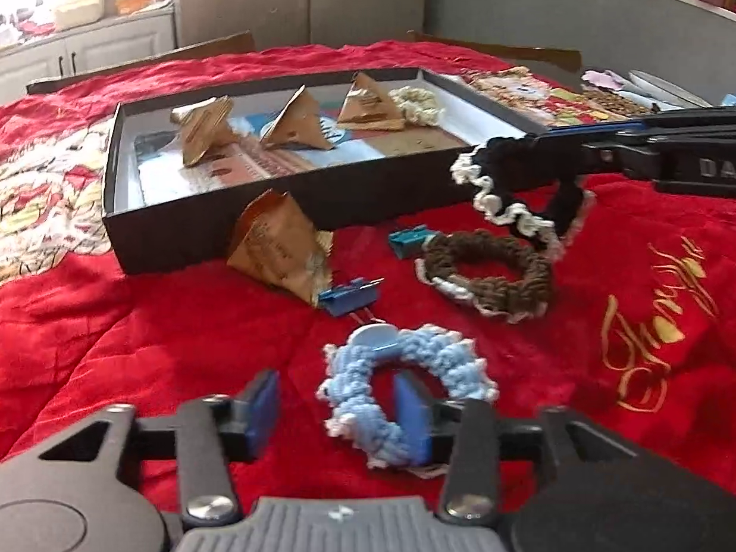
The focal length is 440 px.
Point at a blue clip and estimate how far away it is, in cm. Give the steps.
Location: (348, 298)
Edge pixels: (321, 308), (379, 286)
Size in the image = √((379 - 321)² + (308 - 286)²) = 62 px
Real size ≈ 3.0 cm
Depth = focal length × real size / size in the image = 440 × 3.0 / 62 = 21.3 cm
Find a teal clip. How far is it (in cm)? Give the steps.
Location: (407, 243)
Edge pixels: (391, 247), (432, 238)
Size in the image = √((432 - 391)² + (247 - 238)²) = 42 px
Real size ≈ 2.4 cm
Depth = focal length × real size / size in the image = 440 × 2.4 / 42 = 25.1 cm
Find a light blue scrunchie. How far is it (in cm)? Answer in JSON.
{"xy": [443, 356], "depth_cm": 15.8}
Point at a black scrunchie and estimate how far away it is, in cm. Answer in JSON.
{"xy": [517, 210], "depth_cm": 16.1}
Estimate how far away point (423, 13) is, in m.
1.503
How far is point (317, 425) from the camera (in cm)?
15.9
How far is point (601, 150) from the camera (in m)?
0.158
